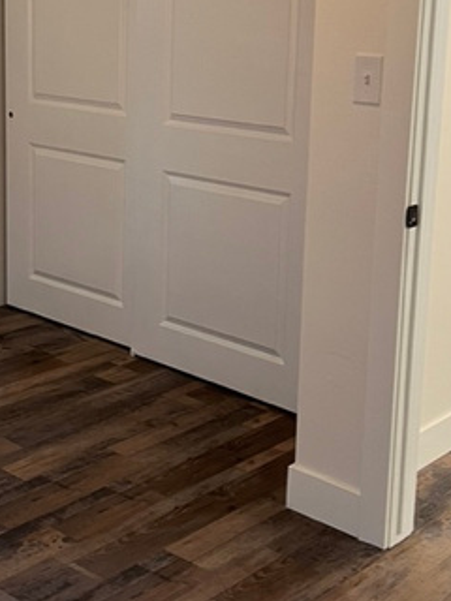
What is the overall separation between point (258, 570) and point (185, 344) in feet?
4.35

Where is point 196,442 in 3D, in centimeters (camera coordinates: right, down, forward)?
(-10, 45, 348)

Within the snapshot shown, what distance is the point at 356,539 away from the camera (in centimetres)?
296

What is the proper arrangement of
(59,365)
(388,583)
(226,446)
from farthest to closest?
1. (59,365)
2. (226,446)
3. (388,583)

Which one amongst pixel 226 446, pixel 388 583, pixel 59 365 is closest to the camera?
pixel 388 583

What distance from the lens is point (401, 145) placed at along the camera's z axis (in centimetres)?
264

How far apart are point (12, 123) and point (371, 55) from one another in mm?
2242

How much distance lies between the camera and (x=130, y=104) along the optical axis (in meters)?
3.97

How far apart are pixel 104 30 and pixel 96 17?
0.06 metres

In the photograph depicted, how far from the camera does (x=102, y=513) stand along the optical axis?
3016 mm

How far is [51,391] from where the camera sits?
3829 millimetres

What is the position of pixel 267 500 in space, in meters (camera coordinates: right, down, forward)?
(0.11, 0.56, 3.14)

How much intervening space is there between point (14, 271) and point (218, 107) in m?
1.46

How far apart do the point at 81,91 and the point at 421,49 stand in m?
1.91

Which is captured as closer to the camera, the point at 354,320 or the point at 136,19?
the point at 354,320

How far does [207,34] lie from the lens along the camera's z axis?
11.9 ft

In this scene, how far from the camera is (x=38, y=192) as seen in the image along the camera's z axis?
4469 mm

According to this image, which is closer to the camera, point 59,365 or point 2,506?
point 2,506

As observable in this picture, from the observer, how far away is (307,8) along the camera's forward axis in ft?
11.0

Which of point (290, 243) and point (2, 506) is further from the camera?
point (290, 243)

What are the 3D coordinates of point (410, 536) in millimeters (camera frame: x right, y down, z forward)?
(485, 621, 3000)

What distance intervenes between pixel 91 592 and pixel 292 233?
140 cm

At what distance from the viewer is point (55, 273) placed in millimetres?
4491
